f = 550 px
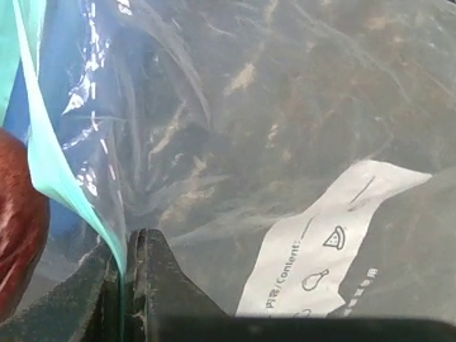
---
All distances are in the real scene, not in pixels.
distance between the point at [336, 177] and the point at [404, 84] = 75 mm
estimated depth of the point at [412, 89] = 372 mm
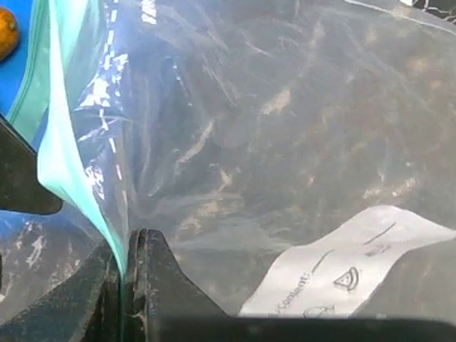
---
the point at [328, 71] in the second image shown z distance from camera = 406 mm
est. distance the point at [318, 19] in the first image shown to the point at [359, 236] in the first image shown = 156 mm
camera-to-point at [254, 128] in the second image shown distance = 399 mm
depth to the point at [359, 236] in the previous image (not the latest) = 365 mm
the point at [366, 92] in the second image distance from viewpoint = 397 mm
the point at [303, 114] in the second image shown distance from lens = 400 mm
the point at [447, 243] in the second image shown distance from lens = 358 mm
